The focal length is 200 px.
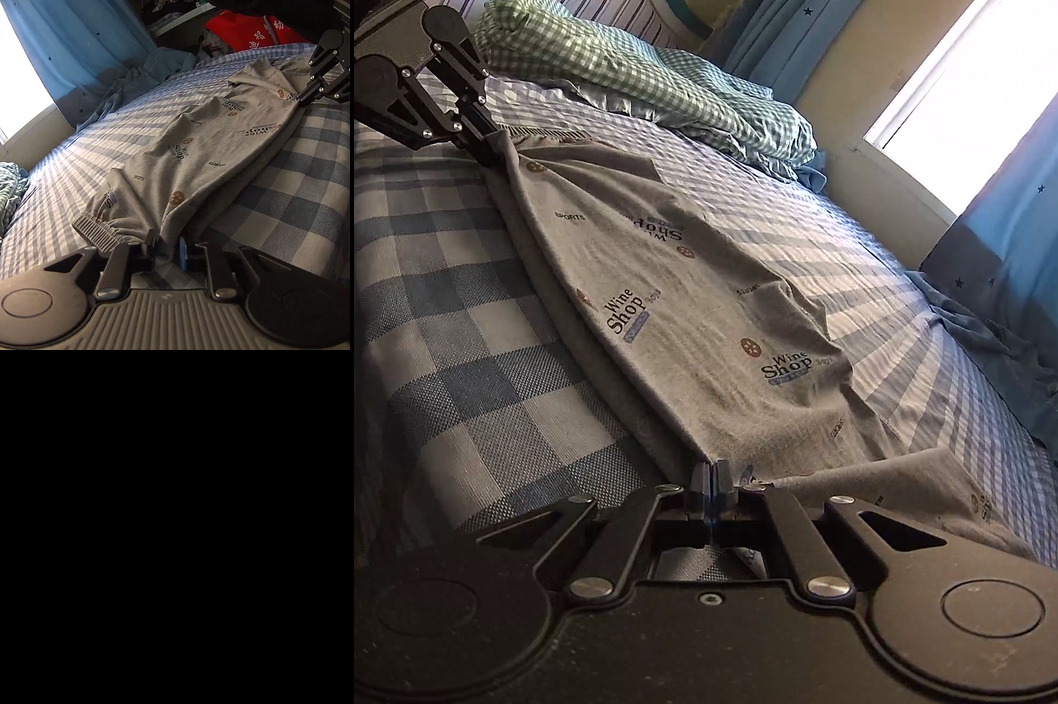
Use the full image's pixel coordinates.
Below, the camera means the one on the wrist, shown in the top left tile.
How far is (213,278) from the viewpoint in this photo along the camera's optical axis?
6.6 centimetres

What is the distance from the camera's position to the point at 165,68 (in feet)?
4.099

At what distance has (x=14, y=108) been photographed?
3.384 ft

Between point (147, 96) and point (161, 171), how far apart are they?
0.811 m

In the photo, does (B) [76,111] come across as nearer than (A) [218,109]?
No

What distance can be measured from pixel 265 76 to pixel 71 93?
1.325 metres

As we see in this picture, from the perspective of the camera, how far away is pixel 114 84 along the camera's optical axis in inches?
53.04

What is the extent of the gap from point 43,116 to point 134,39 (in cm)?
92.7

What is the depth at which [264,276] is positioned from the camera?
0.064 m

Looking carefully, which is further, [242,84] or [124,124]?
[124,124]

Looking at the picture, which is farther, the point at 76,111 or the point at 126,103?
the point at 76,111

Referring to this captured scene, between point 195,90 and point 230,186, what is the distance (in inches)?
20.50

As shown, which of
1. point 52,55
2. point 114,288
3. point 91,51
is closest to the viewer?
point 114,288

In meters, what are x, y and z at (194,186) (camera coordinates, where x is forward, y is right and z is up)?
(0.198, 0.019, -0.011)

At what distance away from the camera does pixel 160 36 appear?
1433 millimetres

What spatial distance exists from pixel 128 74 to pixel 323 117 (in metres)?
1.495

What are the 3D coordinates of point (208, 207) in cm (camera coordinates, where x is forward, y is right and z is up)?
(17.2, 2.9, -2.8)

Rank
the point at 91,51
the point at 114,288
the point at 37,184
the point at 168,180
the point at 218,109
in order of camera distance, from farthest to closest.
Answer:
1. the point at 91,51
2. the point at 37,184
3. the point at 218,109
4. the point at 168,180
5. the point at 114,288

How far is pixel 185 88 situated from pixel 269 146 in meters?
0.580

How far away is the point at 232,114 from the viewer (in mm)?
328

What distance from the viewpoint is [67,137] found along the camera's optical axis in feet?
4.081

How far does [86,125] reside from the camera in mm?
1138

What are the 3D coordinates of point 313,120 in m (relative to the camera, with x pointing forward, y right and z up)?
(0.224, 0.195, 0.080)
